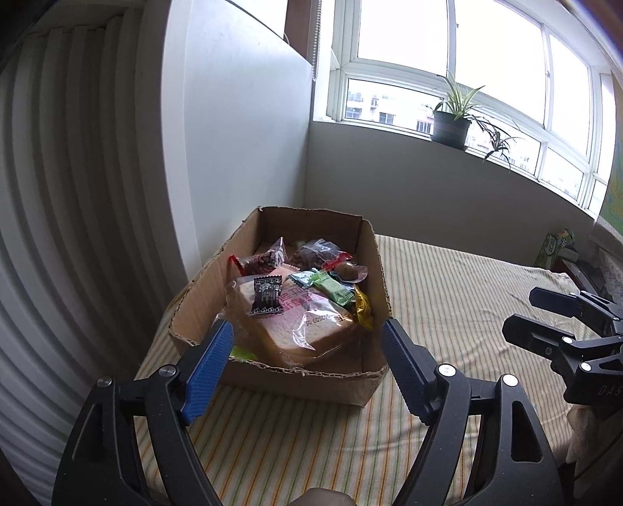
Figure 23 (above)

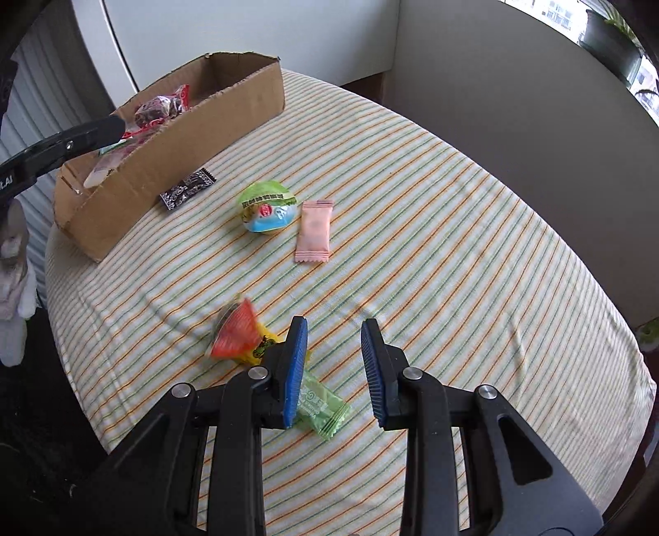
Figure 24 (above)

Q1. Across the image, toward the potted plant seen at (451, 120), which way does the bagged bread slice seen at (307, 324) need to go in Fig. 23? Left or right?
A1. Right.

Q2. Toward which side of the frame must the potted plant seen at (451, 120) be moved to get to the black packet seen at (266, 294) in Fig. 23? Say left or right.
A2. Left.

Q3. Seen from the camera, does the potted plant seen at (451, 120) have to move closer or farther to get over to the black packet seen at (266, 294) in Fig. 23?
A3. Closer.

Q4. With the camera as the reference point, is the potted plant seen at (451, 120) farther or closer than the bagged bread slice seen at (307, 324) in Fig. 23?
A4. Farther.

